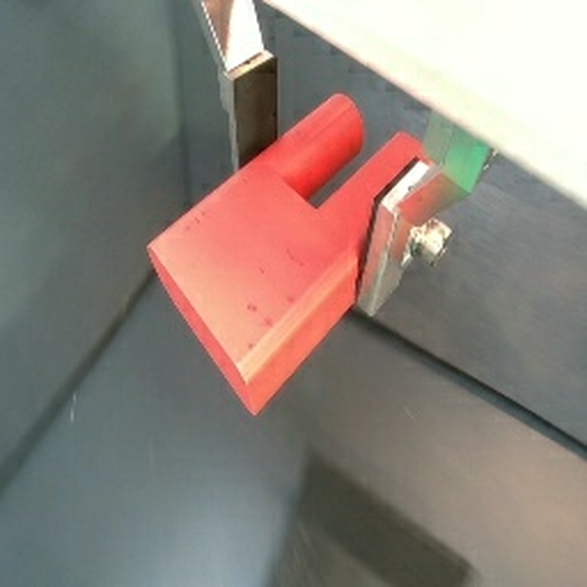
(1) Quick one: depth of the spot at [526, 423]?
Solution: around 307 mm
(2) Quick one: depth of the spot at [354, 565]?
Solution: around 255 mm
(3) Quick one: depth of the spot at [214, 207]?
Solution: around 145 mm
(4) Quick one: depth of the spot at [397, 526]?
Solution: around 271 mm
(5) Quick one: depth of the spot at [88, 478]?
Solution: around 284 mm
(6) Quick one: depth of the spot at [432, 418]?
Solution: around 309 mm
